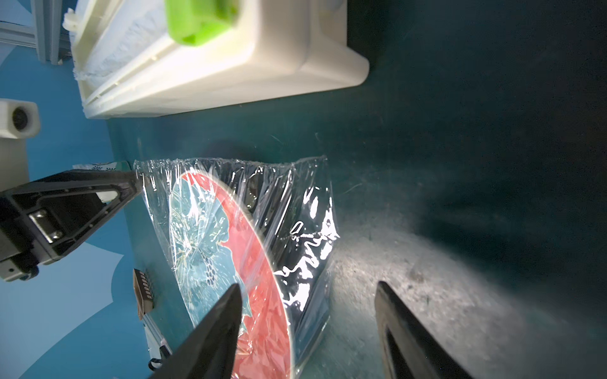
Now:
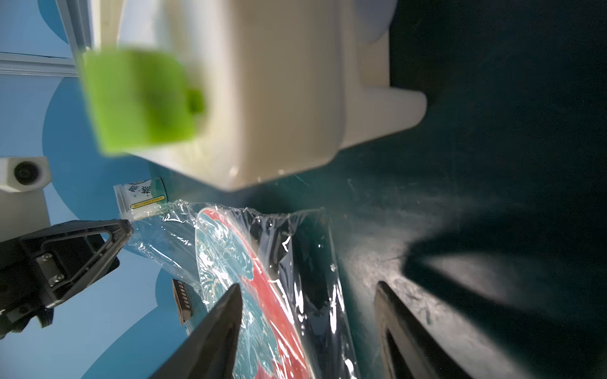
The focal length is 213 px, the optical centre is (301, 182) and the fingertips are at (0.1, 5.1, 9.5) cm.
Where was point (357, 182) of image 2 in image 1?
[321, 134]
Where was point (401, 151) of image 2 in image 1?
[352, 105]
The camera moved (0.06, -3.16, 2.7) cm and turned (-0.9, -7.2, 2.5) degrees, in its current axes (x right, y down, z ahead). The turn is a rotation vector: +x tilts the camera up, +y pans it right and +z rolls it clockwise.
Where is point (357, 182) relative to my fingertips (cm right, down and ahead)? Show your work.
Match in image 1: (321, 134)
Lens distortion: small
Without the rotation = (321, 134) rotated by (0.9, 7.2, -2.5) degrees = (346, 128)
Parallax in y = 128 - 182 = -54 px
Pixels from centre = 128 - 182 = -54 px
Depth = (focal length * move down - pixels from centre * move ahead) / parallax = (213 * (-3.16) - (-54) * 2.7) / (-54) = (-673.08 - (-145.8)) / (-54) = -527.28 / (-54) = 9.8 cm
Right of the camera = (x - centre x) * depth / focal length = (357 - 301) * 9.8 / 213 = 2.6 cm
Down from the camera = (y - centre y) * depth / focal length = (182 - 182) * 9.8 / 213 = 0.0 cm
Offset = (right, down, depth) - fingertips = (2.6, 0.0, 9.8) - (0.1, 5.1, 9.5) = (2.5, -5.1, 0.3) cm
If I closed now, would that point be between the fingertips? no
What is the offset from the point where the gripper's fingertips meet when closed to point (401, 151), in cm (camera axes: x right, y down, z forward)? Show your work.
Match in image 1: (352, 105)
Lens distortion: small, but non-square pixels can throw off triangulation
Depth ≈ 8.8 cm
Right of the camera = (x - centre x) * depth / focal length = (401 - 301) * 8.8 / 213 = 4.1 cm
Down from the camera = (y - centre y) * depth / focal length = (151 - 182) * 8.8 / 213 = -1.3 cm
Offset = (right, down, depth) - fingertips = (4.1, -1.3, 8.8) - (0.1, 5.1, 9.5) = (4.0, -6.4, -0.7) cm
If I closed now, would that point be between the fingertips? no
